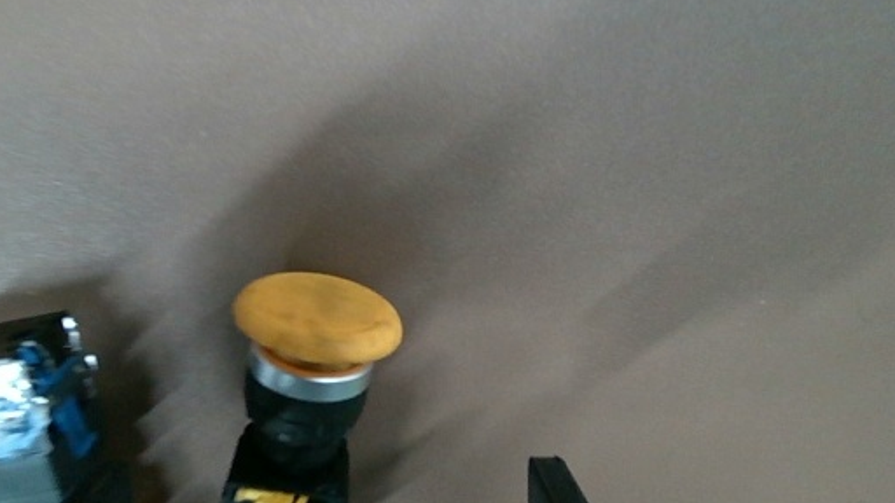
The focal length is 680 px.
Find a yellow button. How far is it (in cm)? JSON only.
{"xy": [326, 320], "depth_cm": 14.9}
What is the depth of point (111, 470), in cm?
14.2
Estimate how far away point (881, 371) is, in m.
0.190
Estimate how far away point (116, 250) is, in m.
0.173
